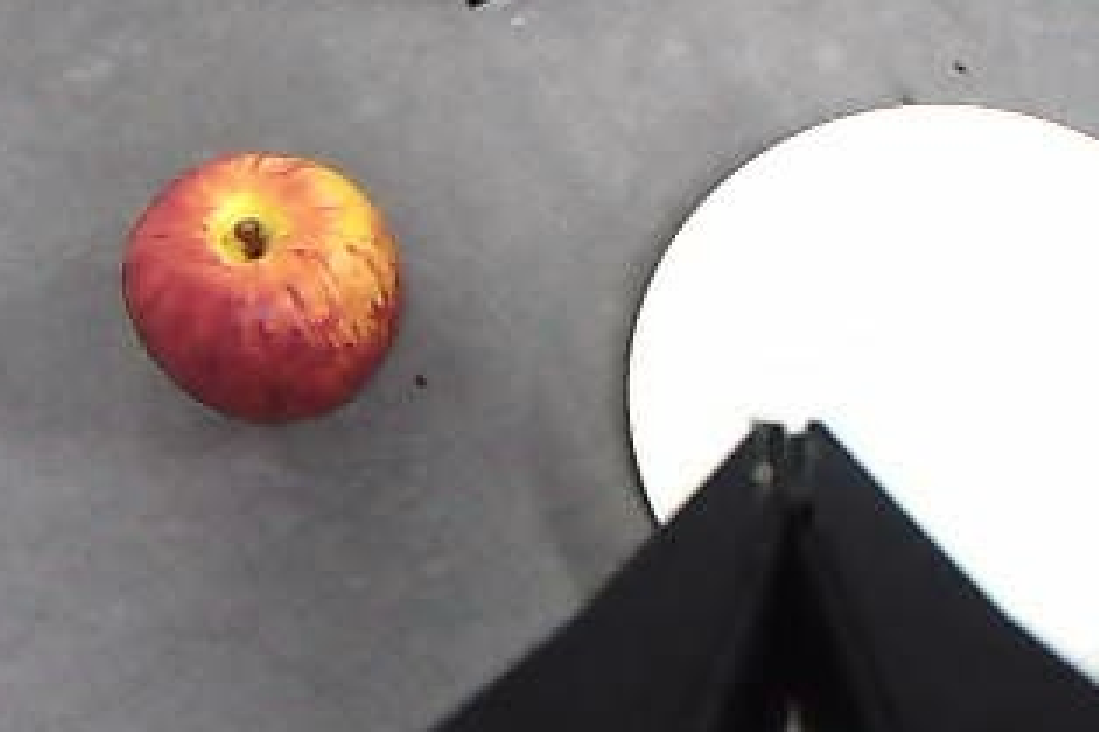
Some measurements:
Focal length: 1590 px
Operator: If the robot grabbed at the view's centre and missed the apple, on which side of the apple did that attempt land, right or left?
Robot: Right.
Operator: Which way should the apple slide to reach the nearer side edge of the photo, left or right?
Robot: Left.
